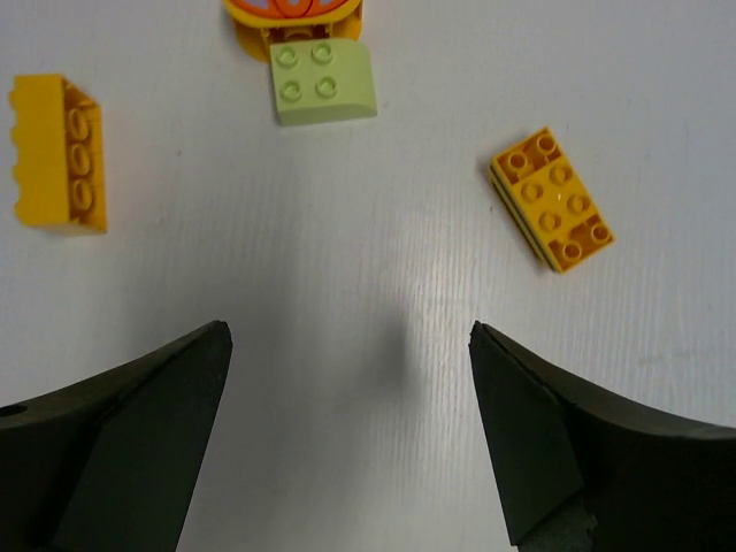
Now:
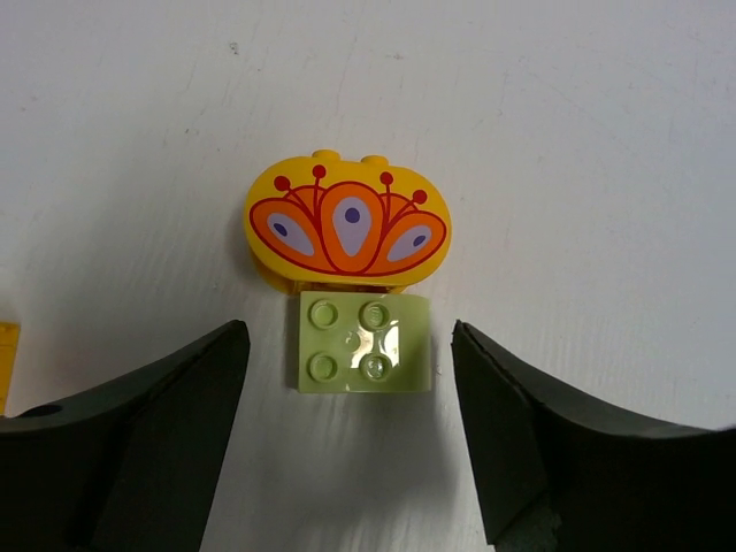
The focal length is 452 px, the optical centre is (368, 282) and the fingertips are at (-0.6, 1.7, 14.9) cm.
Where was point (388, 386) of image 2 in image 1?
[337, 99]
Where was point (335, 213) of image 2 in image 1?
out of view
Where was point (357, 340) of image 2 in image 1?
[312, 70]
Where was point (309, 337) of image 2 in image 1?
[280, 73]
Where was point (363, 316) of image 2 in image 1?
[314, 54]
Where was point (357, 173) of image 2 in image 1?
out of view
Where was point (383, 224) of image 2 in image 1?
out of view
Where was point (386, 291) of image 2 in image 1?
[327, 32]
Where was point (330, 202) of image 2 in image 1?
out of view
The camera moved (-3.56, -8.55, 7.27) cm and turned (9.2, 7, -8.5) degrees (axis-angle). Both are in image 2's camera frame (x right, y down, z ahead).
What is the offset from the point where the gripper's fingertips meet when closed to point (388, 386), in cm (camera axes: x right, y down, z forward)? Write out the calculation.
Match in image 1: (337, 99)
Lens distortion: small
Corrected for the turn = (337, 99) rotated by (-9.2, -7, 8.5) degrees = (305, 171)
Shift in y = 171 - 386 = -215 px
Pixels from centre = 171 - 282 = -111 px
Depth = (focal length * move down - pixels from centre * move ahead) / shift = (452 * (-8.55) - (-111) * 7.27) / (-215) = (-3864.6 - (-806.97)) / (-215) = -3057.63 / (-215) = 14.2 cm
Right of the camera = (x - centre x) * depth / focal length = (388 - 368) * 14.2 / 452 = 0.6 cm
Down from the camera = (y - centre y) * depth / focal length = (386 - 282) * 14.2 / 452 = 3.3 cm
Offset = (right, down, depth) - fingertips = (0.6, 3.3, 14.2) - (-0.6, 1.7, 14.9) = (1.2, 1.6, -0.7) cm
Is that point where the fingertips would close? yes
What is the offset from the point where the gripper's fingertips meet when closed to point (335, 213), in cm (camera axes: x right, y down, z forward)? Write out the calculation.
Match in image 1: out of view, so can't triangulate
Estimated depth ≈ 13.4 cm
Right of the camera = (x - centre x) * depth / focal length = (335 - 368) * 13.4 / 452 = -1.0 cm
Down from the camera = (y - centre y) * depth / focal length = (213 - 282) * 13.4 / 452 = -2.0 cm
Offset = (right, down, depth) - fingertips = (-1.0, -2.0, 13.4) - (-0.6, 1.7, 14.9) = (-0.4, -3.7, -1.5) cm
Is that point where the fingertips would close? no
